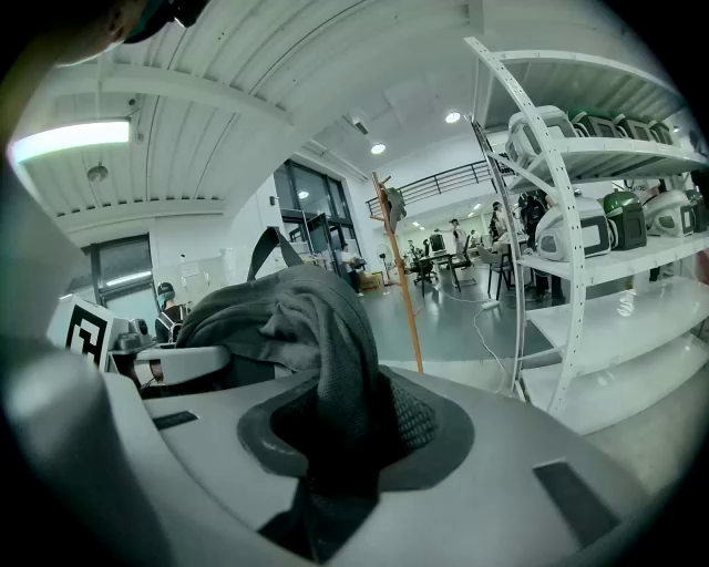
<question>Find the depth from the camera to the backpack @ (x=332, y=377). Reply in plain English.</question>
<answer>0.08 metres.</answer>
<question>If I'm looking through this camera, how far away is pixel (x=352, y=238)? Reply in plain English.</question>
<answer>Somewhere near 6.17 metres.</answer>
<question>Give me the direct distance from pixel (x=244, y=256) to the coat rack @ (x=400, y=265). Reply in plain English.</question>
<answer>Somewhere around 2.39 metres.</answer>
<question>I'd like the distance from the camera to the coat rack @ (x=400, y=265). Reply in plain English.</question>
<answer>0.92 metres from the camera.</answer>
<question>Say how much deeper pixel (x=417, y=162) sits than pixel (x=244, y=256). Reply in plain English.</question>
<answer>Estimated 3.10 metres.</answer>
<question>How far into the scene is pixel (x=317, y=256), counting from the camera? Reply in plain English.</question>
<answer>4.05 metres from the camera.</answer>
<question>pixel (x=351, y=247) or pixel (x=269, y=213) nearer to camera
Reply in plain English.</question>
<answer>I'd say pixel (x=269, y=213).</answer>
